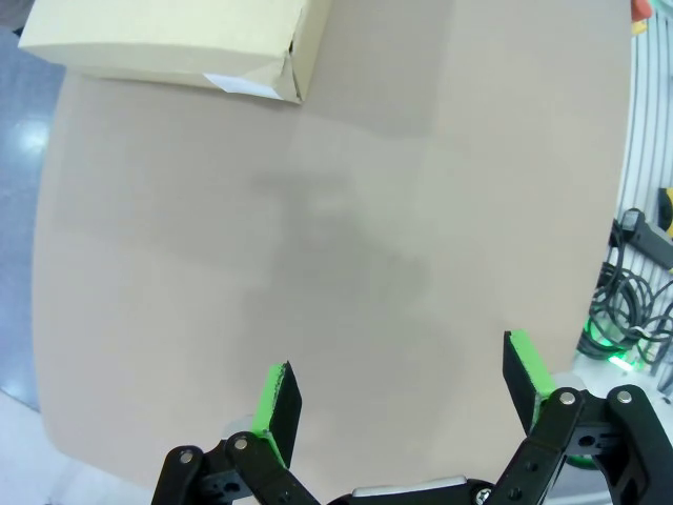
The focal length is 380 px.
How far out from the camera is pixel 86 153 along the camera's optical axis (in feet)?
0.970

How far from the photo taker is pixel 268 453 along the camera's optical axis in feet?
0.287

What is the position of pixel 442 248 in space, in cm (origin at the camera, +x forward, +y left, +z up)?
(32.9, -8.7, 1.9)

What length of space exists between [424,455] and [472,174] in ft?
0.953

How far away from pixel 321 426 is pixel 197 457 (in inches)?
11.31

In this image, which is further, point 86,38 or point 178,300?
point 178,300

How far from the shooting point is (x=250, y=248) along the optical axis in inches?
12.65

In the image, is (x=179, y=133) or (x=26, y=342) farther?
(x=26, y=342)

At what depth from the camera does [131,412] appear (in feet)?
1.138

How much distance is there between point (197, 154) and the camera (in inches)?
11.94

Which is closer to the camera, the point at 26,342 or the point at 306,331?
the point at 306,331

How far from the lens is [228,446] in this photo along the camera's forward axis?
0.091 metres

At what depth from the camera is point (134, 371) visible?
338 millimetres

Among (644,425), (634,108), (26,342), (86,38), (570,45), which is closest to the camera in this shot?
(644,425)

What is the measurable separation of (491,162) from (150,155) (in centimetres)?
30.7

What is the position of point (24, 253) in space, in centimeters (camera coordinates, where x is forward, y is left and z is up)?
(112.8, 126.9, 7.0)

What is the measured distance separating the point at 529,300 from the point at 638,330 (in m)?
0.246

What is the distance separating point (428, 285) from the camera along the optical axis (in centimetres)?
33.5

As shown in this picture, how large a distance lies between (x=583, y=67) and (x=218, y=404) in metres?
0.509

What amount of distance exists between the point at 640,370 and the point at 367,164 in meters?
0.486

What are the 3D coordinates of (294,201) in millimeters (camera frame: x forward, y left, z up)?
(315, 42, 59)

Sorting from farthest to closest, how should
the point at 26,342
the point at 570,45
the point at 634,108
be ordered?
the point at 26,342, the point at 634,108, the point at 570,45

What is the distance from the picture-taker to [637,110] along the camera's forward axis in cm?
41.5
